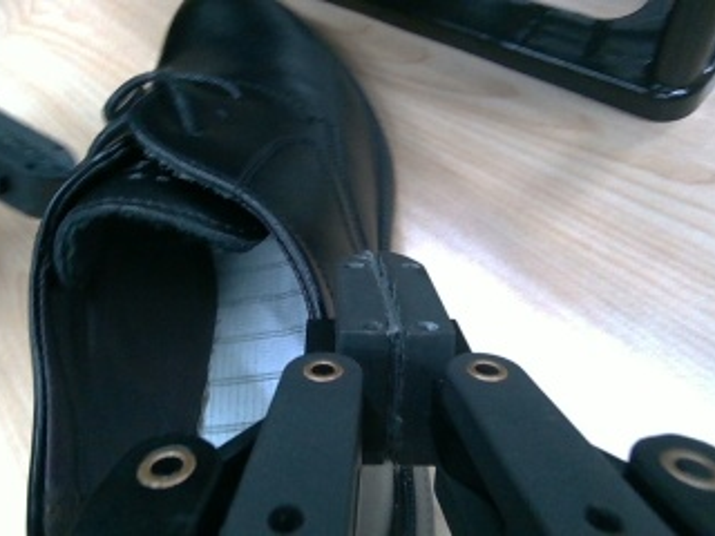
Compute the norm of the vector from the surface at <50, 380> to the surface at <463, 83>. Approx. 20.4 cm
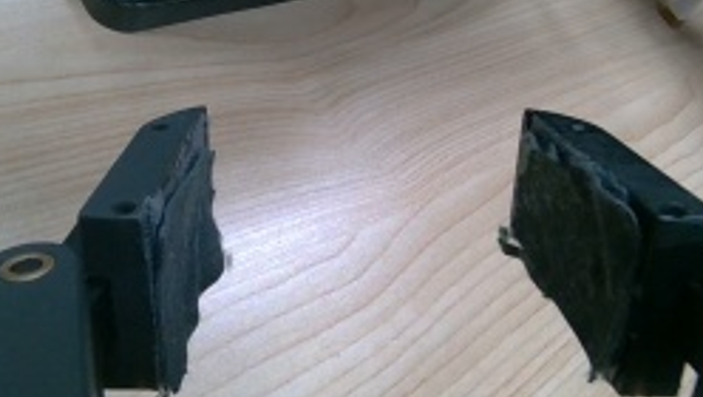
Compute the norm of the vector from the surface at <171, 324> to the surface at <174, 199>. Approx. 1.7 cm
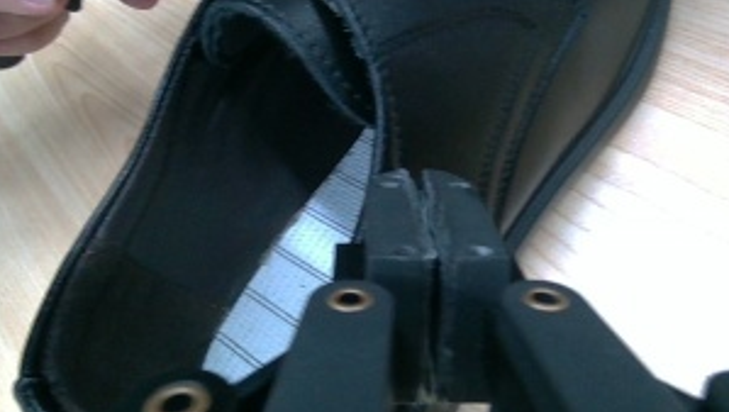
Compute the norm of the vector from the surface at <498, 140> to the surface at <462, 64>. Approx. 2.1 cm
